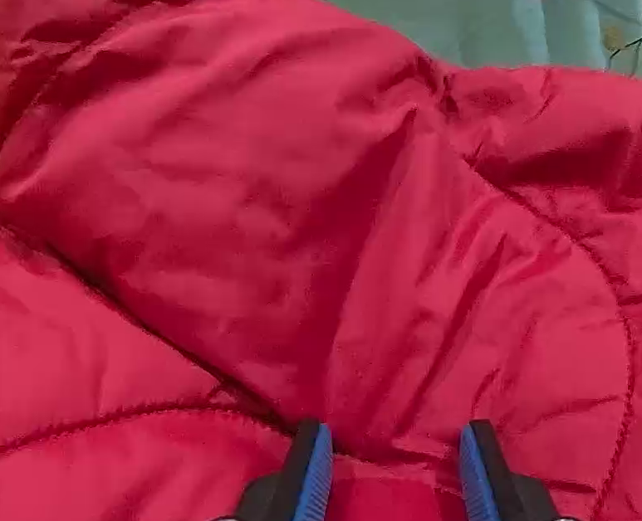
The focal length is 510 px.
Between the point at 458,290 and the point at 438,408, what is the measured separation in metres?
0.030

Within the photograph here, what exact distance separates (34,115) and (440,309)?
0.415ft

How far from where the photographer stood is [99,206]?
0.125 metres

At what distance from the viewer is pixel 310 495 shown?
8.7 centimetres

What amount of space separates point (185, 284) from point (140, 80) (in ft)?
0.190

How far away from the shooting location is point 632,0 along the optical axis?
10.29 inches

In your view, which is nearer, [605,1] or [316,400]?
[316,400]

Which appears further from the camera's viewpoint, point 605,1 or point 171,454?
point 605,1

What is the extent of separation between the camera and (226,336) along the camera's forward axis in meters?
0.124

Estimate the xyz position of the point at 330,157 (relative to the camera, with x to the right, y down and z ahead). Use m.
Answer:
(0.002, -0.026, 0.128)

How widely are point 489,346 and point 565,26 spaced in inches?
10.27

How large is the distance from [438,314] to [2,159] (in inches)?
5.22

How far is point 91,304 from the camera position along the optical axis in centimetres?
13.0

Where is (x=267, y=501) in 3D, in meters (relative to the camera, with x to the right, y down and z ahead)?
(-0.011, 0.042, 0.083)

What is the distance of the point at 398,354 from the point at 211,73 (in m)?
0.087

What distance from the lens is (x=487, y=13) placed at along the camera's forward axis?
27.4 centimetres

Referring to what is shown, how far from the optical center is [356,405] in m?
0.120

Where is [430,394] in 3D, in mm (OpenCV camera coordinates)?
(26, 32, 119)

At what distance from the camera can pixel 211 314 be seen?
12.4 centimetres

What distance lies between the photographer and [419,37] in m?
0.285

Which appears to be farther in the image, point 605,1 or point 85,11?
point 605,1
